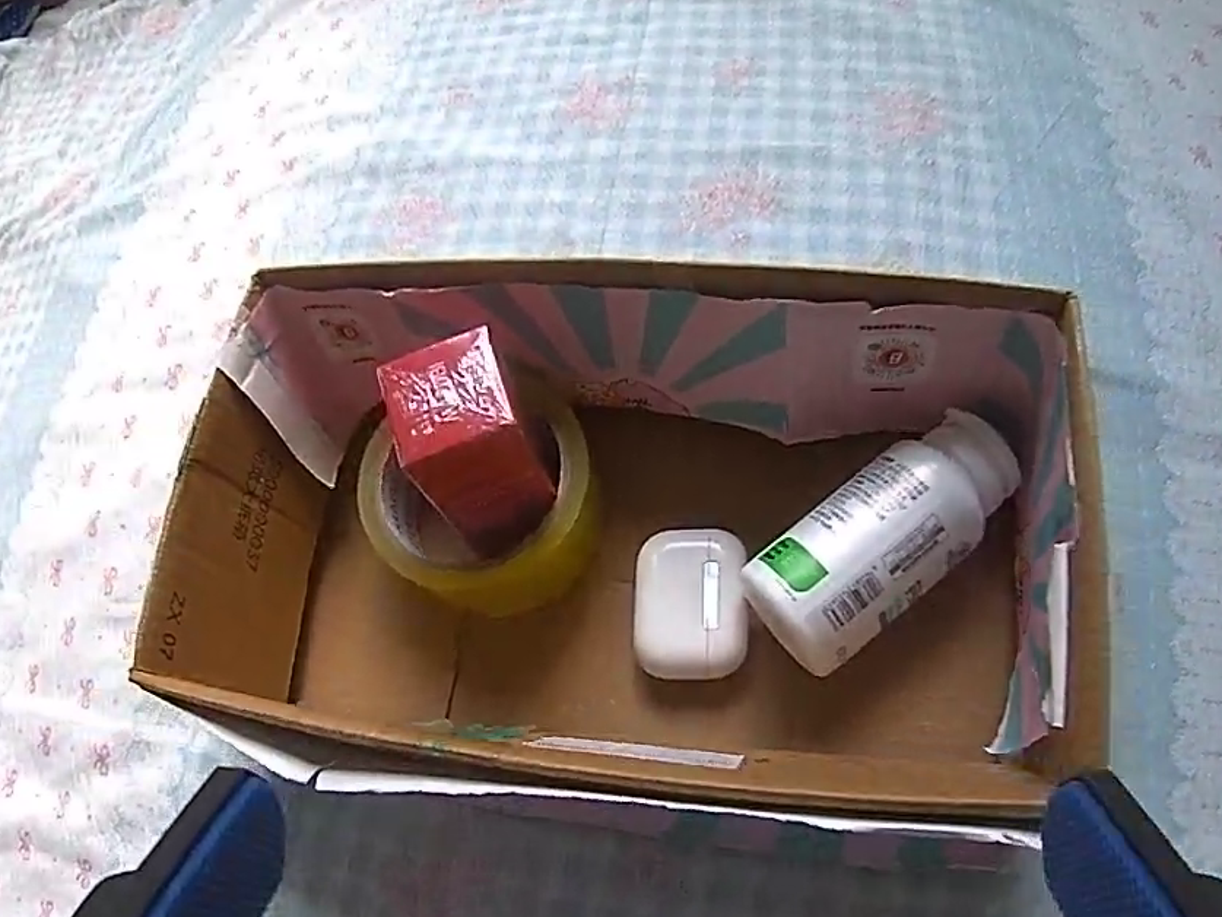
**How far is the white lid located at (961, 432) from where the picture was taken?
[A] 20 inches [B] 8 inches [C] 12 inches**
C

**How wide is the white-lidded jar located at (847, 571) where the fingers would close on it?
[A] 1 inch [B] 4 inches [C] 3 inches [D] 2 inches**
D

**Guess how far the cardboard box located at (272, 618) is from the lens.
[A] 14 inches [B] 24 inches**
A

